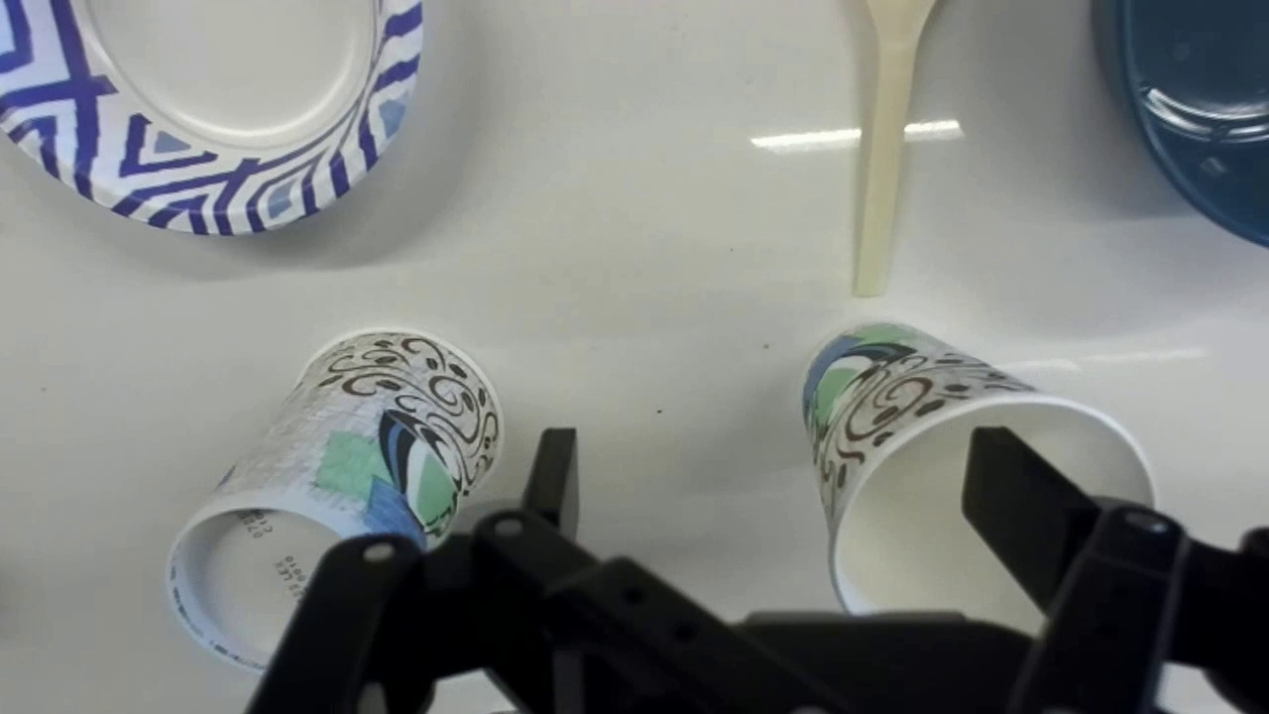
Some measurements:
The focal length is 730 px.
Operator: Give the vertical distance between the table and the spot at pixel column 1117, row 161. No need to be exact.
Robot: Roughly 0.00 m.
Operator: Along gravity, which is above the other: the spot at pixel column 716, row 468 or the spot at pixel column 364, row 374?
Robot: The spot at pixel column 364, row 374.
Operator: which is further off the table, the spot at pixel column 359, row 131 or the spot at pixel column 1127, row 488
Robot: The spot at pixel column 1127, row 488.
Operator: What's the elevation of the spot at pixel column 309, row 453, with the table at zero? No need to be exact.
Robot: Roughly 0.09 m.
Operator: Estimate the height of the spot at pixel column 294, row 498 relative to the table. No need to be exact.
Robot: Roughly 0.11 m.
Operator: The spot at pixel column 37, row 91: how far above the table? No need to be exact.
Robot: Roughly 0.03 m.
